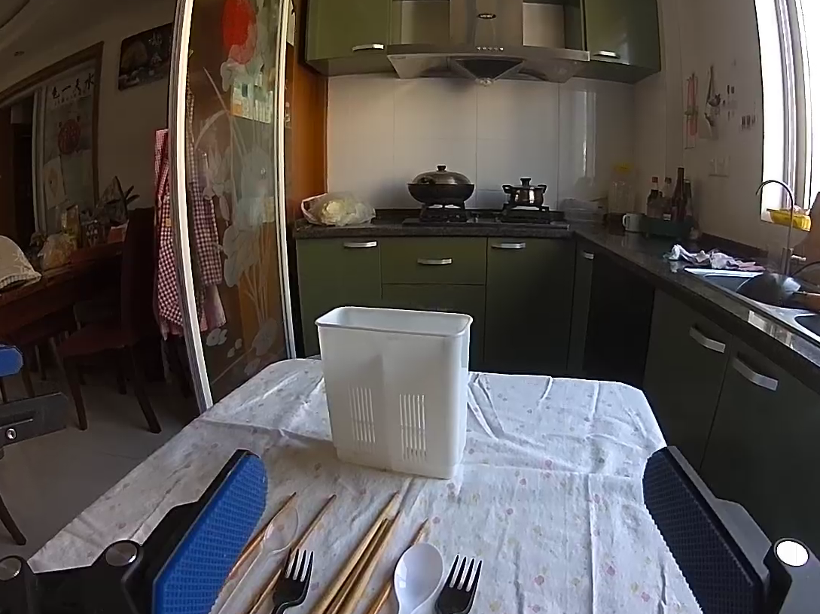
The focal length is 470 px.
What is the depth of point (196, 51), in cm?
107.7
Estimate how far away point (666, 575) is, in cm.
31.3
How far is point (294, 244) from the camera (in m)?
2.059
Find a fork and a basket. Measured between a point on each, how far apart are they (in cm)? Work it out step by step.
Fork: pixel (455, 601), depth ≈ 30.3 cm
Basket: pixel (397, 370), depth ≈ 42.6 cm
Offset across the image ≈ 17.3 cm
Depth offset = 42.6 - 30.3 = 12.3 cm
Straight-line distance = √(offset across the image² + depth offset²) = √(17.3² + 12.3²) = 21.2 cm
